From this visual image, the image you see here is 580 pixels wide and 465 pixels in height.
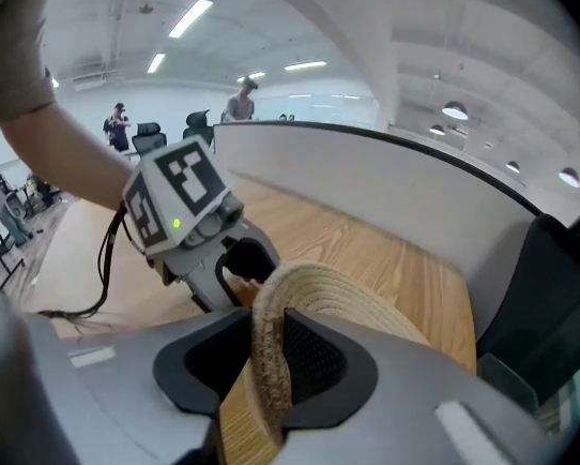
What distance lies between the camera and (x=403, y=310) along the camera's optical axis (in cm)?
23.8

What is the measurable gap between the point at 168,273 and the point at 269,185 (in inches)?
23.41

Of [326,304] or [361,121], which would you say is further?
[361,121]

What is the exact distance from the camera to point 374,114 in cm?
364.8

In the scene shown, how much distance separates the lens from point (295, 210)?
506 millimetres

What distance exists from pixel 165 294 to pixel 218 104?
724.7 cm

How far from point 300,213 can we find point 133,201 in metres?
0.425

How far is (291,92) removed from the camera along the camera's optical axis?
449.3cm

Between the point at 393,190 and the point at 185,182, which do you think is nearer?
the point at 185,182

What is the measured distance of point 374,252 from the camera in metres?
0.372

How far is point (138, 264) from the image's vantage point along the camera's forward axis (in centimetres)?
25.1

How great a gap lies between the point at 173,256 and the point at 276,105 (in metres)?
6.609

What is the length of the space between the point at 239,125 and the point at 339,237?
693 mm

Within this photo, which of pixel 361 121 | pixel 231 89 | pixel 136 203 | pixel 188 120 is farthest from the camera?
pixel 231 89

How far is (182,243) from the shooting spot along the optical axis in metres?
0.125

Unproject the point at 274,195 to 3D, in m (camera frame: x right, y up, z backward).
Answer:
(-0.056, 0.136, -0.587)

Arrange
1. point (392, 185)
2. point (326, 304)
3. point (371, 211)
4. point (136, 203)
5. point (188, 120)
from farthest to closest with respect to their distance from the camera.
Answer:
point (188, 120) → point (371, 211) → point (392, 185) → point (326, 304) → point (136, 203)

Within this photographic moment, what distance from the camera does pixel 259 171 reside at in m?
0.715

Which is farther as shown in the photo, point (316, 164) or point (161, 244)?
point (316, 164)

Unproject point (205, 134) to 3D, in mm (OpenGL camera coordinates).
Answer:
(-747, 907, -1233)

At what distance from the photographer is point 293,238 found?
0.379 metres

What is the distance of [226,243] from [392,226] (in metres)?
0.479

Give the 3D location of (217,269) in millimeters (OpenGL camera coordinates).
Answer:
(-71, -37, -148)
